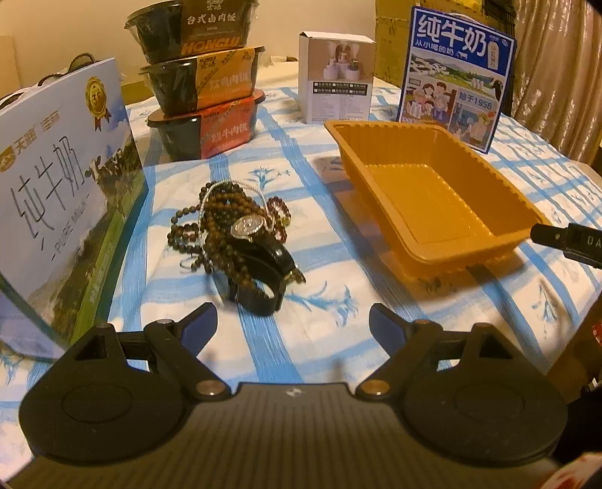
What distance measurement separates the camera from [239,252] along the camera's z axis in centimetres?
24.8

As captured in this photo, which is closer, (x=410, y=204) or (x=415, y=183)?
(x=410, y=204)

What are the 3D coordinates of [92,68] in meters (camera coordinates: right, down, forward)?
(-0.205, -0.174, 0.190)

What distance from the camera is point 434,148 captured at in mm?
399

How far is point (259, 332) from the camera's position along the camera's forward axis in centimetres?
21.5

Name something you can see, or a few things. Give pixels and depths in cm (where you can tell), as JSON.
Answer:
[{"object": "empty orange plastic tray", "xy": [433, 177], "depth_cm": 39.2}, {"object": "blue-checked cloth worktop", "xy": [339, 263], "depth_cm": 27.0}, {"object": "thin silver chain", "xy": [201, 220]}]

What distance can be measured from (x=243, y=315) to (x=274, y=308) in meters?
0.03

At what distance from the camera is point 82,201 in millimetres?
195

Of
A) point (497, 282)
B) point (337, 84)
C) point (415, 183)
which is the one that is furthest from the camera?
point (337, 84)

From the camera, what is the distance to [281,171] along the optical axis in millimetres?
395

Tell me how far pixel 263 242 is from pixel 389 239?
0.13 meters

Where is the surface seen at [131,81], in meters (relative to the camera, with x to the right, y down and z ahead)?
(-0.541, -0.528, 0.713)

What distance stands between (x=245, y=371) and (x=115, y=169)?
25.2cm

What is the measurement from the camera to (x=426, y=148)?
1.318 feet

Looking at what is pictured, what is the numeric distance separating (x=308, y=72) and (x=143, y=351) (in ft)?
1.71

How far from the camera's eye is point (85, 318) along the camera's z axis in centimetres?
18.0

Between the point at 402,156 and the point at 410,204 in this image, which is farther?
the point at 402,156

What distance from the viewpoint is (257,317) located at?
225mm
